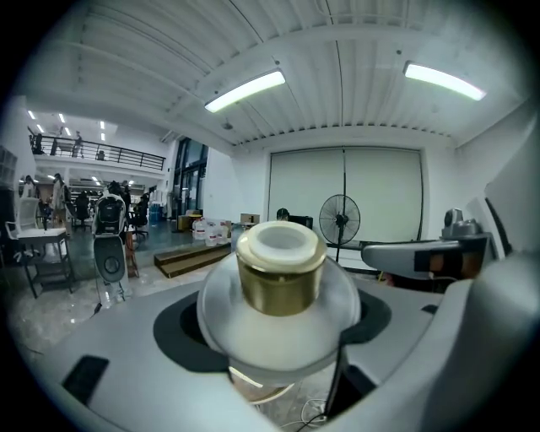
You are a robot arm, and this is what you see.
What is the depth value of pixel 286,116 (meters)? 2.032 meters
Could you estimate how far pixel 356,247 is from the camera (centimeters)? 233.6 centimeters
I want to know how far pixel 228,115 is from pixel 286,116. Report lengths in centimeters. 109.7 centimeters
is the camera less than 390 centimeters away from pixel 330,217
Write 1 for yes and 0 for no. 1
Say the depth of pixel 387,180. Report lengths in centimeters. 203.9 centimeters
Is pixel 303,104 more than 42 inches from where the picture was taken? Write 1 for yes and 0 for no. 1
